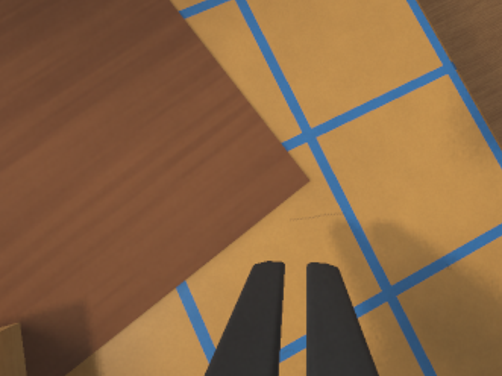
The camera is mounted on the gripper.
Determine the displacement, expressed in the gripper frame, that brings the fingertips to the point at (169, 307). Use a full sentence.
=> Measured from the fingertips in the gripper frame, the point at (169, 307) lies 0.041 meters to the left, 0.036 meters down and 0.022 meters forward.
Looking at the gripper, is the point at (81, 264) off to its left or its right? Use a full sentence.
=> Relative to my fingers, the point at (81, 264) is on my left.
